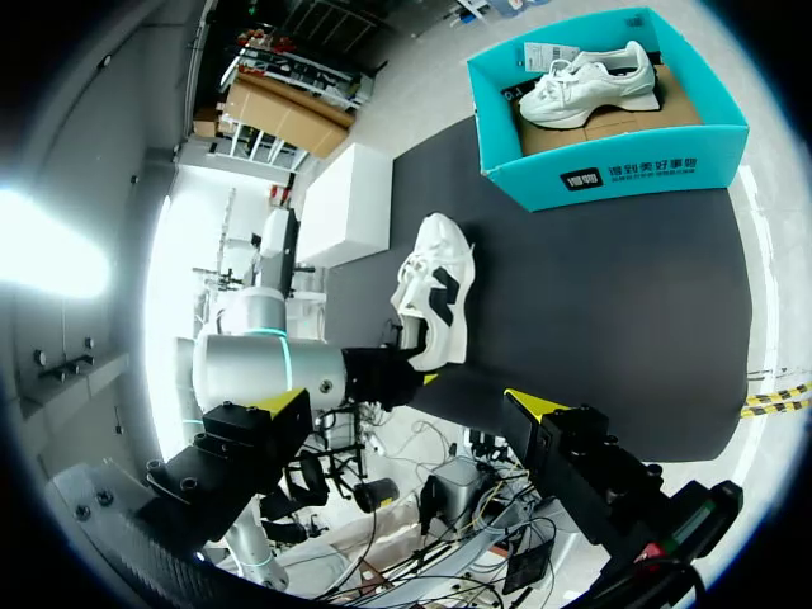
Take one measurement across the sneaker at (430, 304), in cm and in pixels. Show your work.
Real span ~ 27.6 cm
Opposite edges: (424, 371), (440, 214)
Span in pixels = sqrt((440 - 424)**2 + (371 - 214)**2) = 158 px
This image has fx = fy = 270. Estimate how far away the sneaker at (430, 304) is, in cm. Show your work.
Distance = focal length * real span / span in pixels = 270 * 27.6 / 158 = 47.2 cm
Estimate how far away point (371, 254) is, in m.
0.800
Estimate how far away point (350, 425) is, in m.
2.033
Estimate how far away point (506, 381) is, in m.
0.440
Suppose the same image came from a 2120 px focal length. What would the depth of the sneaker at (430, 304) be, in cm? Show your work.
Distance = focal length * real span / span in pixels = 2120 * 27.6 / 158 = 370.3 cm
